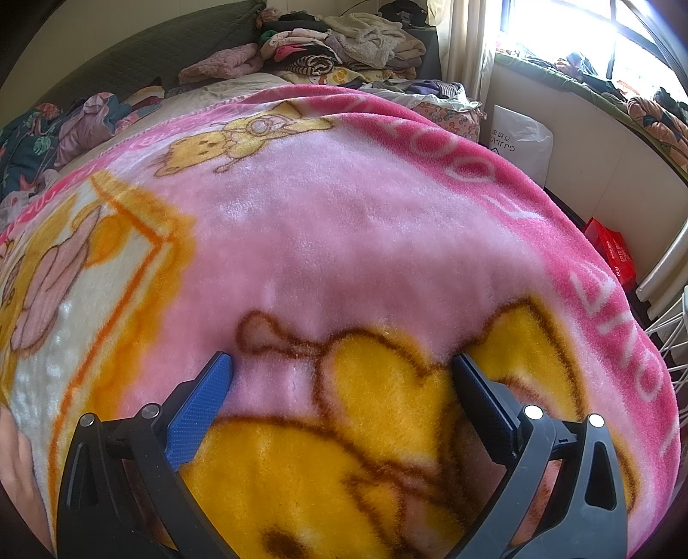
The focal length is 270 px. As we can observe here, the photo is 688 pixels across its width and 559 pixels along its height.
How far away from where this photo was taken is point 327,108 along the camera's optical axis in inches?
11.04

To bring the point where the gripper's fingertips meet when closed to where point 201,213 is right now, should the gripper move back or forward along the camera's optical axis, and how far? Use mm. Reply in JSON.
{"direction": "forward", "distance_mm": 26}

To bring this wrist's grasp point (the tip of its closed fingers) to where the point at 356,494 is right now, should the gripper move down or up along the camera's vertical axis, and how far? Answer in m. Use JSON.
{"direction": "down", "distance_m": 0.030}

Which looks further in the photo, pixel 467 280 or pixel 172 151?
pixel 172 151

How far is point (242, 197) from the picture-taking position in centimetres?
16.3

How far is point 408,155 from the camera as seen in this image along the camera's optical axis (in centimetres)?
19.2

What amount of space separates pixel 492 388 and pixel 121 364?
6.08 inches

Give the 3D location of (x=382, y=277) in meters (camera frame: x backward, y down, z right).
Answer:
(-0.118, -0.002, 0.018)

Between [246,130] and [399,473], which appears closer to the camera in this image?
[399,473]

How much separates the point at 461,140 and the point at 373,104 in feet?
0.453

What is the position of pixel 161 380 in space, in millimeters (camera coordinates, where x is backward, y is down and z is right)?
(-87, 41, -76)

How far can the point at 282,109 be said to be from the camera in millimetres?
313

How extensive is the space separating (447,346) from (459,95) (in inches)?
46.57

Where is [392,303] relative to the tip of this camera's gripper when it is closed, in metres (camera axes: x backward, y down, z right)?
(0.019, -0.028, 0.020)

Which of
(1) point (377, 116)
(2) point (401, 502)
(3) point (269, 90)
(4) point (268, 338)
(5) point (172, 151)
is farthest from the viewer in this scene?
(3) point (269, 90)

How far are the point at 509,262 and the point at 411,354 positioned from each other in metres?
0.073

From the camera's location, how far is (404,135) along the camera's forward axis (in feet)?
0.659

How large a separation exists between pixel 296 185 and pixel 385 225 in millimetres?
70

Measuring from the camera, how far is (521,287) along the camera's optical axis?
10.7cm

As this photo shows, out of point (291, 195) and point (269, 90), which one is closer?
point (291, 195)

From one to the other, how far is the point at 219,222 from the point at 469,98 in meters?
1.295

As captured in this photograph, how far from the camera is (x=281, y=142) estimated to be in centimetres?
22.1

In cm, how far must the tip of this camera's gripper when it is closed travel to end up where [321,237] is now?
6.1

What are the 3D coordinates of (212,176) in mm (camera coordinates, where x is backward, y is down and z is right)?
(-191, -89, -109)

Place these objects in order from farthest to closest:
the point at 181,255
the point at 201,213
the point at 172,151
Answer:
the point at 172,151
the point at 201,213
the point at 181,255

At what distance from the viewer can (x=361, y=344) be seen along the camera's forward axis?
10.1cm

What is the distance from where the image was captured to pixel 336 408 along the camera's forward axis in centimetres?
8.4
